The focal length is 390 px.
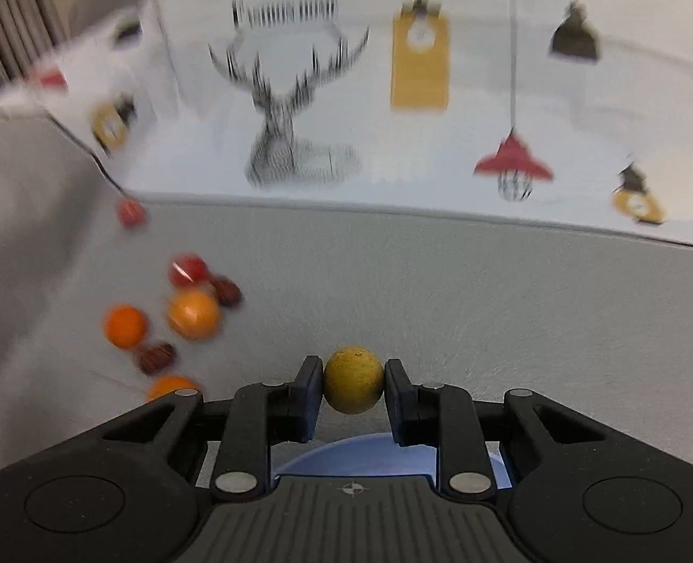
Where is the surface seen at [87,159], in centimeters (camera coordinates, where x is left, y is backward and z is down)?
(28.4, -35.2, -13.1)

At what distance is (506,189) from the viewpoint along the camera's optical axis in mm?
347

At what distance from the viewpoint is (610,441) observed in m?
0.061

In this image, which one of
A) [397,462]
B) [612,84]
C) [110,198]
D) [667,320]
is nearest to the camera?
[397,462]

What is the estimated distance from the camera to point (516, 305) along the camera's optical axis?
0.281 meters

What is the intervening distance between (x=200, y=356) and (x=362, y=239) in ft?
0.543

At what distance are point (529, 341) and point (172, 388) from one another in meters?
0.253

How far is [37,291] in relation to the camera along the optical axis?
1.036 feet

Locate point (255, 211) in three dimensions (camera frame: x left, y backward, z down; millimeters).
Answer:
(89, -378, -68)

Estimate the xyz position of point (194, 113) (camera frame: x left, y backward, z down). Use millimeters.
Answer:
(198, -455, -216)

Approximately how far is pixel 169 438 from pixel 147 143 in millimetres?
472

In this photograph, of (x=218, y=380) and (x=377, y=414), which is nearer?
(x=377, y=414)

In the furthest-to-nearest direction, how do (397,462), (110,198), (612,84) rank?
(110,198), (612,84), (397,462)

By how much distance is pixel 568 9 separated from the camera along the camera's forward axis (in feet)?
0.941

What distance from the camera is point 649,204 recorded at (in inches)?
12.32

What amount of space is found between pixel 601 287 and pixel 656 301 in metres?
0.056

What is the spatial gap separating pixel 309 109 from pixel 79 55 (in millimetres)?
324

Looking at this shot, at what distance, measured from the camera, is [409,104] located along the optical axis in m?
0.378

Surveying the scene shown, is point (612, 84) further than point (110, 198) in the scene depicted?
No

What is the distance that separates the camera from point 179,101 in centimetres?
45.4

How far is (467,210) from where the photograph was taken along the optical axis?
0.344 m

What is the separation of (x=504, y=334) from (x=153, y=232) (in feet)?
1.133
